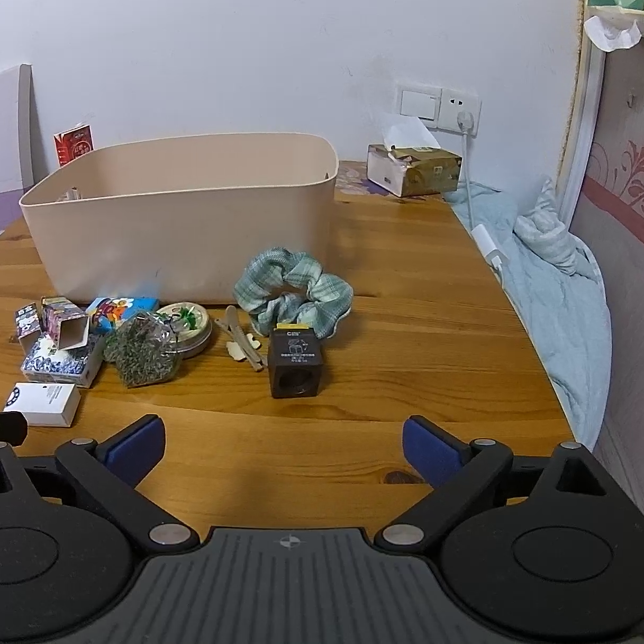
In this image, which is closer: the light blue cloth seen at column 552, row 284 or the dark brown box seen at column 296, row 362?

dark brown box

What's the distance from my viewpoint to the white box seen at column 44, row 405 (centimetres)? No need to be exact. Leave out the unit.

23

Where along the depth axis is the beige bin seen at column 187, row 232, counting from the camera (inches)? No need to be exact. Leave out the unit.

12

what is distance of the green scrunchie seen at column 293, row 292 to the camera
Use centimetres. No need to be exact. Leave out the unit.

30

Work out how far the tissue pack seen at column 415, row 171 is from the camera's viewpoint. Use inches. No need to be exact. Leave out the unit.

21

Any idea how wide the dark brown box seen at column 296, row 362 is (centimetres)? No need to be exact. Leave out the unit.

4

